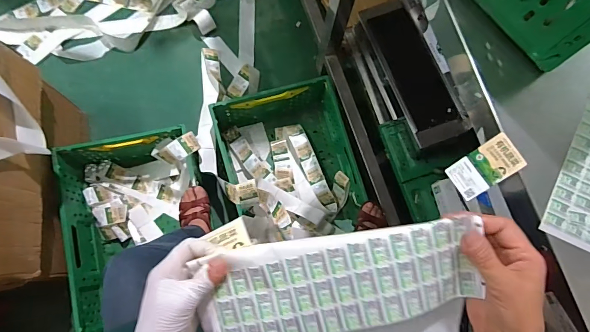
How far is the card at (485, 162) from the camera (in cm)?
48.5
